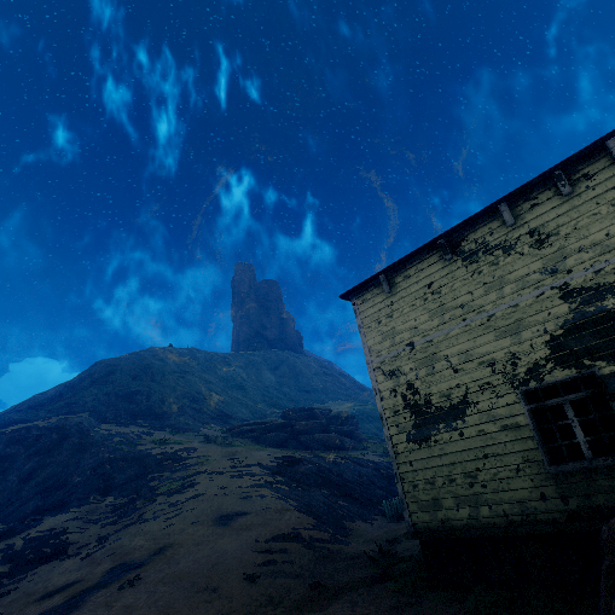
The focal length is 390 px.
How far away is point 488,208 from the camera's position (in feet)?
27.4

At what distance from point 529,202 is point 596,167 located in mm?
1195

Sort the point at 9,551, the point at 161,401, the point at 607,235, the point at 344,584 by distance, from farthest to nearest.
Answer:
the point at 161,401 → the point at 9,551 → the point at 344,584 → the point at 607,235

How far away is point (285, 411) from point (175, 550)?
30088mm

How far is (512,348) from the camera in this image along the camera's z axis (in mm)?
7746

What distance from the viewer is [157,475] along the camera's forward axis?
2266 cm

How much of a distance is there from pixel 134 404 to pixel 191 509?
2649 centimetres

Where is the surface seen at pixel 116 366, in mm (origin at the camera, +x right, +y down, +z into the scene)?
(-23141, 7268, 46909)

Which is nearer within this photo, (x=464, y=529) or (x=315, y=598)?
(x=464, y=529)

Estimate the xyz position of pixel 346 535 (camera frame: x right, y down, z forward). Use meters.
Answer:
(1.62, 9.64, 16.10)

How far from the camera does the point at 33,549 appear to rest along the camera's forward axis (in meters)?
16.9

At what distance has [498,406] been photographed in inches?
305

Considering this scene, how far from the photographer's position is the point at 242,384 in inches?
2408

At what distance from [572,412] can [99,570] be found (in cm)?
1490

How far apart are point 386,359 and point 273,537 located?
25.9ft

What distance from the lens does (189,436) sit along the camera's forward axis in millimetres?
32965

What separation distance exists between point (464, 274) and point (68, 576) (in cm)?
1636

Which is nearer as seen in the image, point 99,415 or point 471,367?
point 471,367

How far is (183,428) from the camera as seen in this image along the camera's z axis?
3551cm

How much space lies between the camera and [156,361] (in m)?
49.9

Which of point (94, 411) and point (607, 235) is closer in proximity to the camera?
point (607, 235)

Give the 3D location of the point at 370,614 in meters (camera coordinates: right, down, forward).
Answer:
(1.19, 5.85, 7.25)

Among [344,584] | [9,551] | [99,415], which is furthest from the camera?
[99,415]
